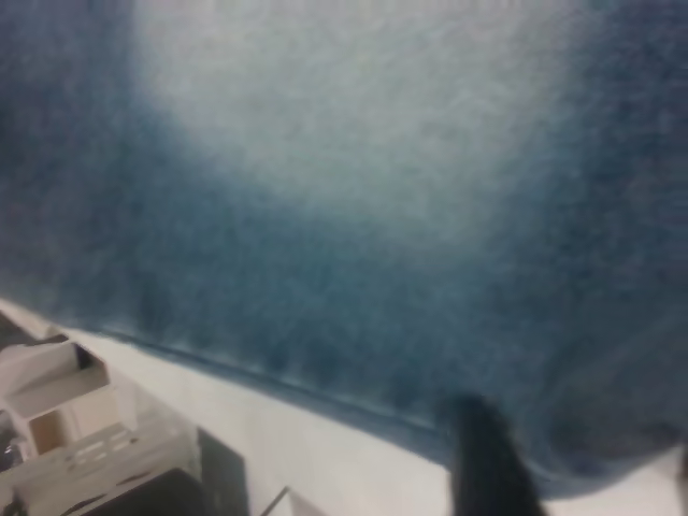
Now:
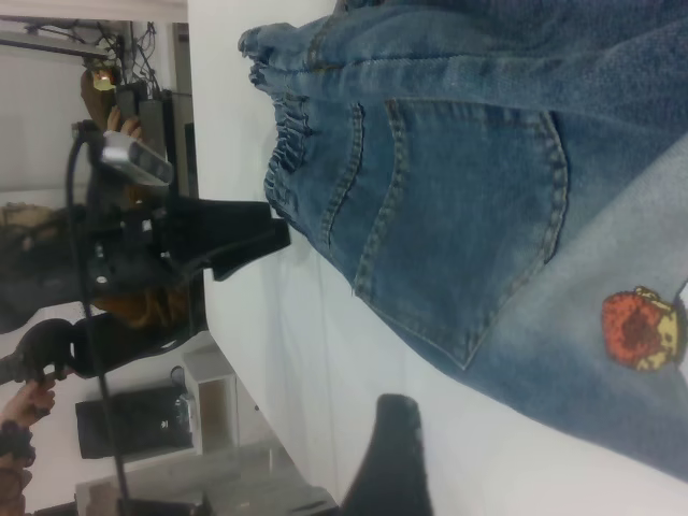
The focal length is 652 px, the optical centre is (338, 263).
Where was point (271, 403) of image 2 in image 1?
out of view
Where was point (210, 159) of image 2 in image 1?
out of view
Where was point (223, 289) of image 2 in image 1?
out of view
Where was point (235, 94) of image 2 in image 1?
out of view
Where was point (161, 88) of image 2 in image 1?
out of view
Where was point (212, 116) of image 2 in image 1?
out of view
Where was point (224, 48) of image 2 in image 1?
out of view
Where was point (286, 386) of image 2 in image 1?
out of view
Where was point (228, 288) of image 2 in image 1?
out of view
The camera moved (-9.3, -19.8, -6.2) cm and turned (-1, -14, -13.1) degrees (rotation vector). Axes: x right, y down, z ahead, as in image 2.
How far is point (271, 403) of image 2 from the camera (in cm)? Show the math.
In image 1: out of view, so can't triangulate
Depth ≈ 70.7 cm
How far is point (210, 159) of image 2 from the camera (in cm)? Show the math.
In image 1: out of view, so can't triangulate
Depth ≈ 80.3 cm
